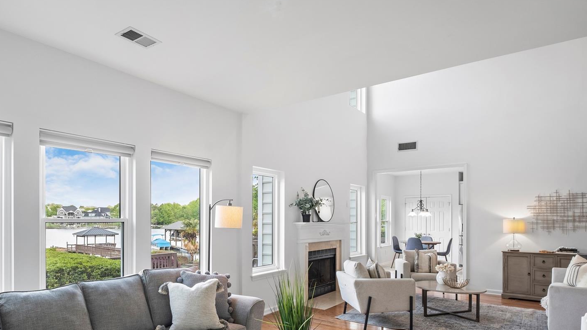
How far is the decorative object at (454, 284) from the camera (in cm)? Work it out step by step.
Edges: (442, 280), (469, 282)
Real size ≈ 36.7 cm
Size in the image = √((469 − 442)² + (282 − 280)²) = 27 px
Focal length ≈ 350 px
Depth = focal length × real size / size in the image = 350 × 36.7 / 27 = 475.7 cm
